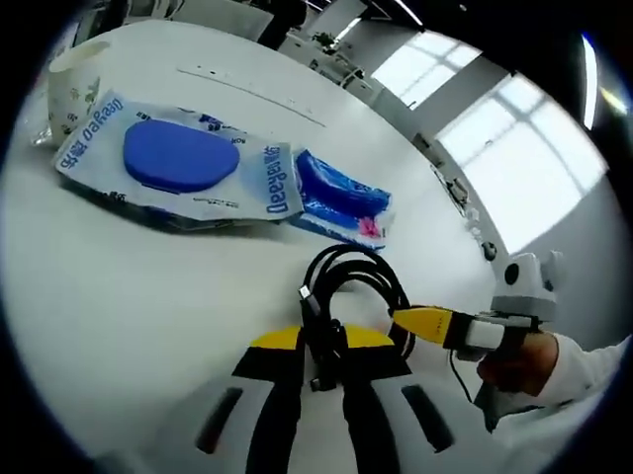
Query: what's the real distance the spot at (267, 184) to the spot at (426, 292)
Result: 25.9 centimetres
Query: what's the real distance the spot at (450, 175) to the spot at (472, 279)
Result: 201.7 centimetres
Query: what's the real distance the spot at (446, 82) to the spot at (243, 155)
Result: 339.2 centimetres
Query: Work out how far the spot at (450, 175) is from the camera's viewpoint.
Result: 203.9 centimetres
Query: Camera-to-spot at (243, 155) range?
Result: 16.9 centimetres
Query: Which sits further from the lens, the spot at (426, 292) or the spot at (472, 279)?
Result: the spot at (472, 279)
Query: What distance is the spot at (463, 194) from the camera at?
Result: 119.1 centimetres
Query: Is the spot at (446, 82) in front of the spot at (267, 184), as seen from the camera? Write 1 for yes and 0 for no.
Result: 0
